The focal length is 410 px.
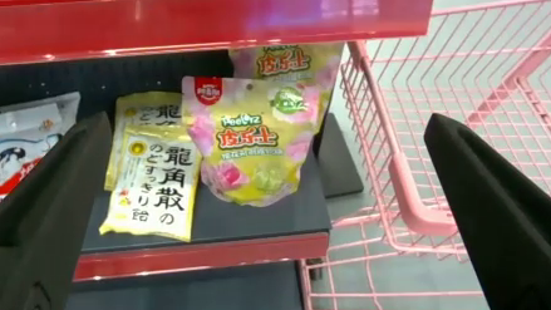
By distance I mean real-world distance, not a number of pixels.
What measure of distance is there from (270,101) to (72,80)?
37.5 centimetres

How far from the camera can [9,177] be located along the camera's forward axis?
1.874 ft

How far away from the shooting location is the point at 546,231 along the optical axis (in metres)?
0.092

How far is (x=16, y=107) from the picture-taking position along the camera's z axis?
65.6 centimetres

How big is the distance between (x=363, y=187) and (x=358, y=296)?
1.095ft

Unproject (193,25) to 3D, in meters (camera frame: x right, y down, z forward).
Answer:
(-0.053, -0.083, 0.258)

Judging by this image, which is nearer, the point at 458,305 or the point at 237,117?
the point at 237,117

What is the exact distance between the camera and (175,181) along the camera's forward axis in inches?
24.66

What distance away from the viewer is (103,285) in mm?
903

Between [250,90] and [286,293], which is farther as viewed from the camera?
[286,293]

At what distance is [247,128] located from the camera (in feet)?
1.764

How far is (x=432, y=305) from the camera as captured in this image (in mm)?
1070

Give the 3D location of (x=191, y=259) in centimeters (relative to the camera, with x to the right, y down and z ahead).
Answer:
(-12.7, 15.7, 61.2)

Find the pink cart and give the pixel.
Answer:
(487,102)

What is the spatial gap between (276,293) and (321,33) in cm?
76.5

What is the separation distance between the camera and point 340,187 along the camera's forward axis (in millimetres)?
1251

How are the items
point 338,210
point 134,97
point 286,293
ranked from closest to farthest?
point 134,97, point 286,293, point 338,210

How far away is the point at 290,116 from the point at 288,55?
81 mm
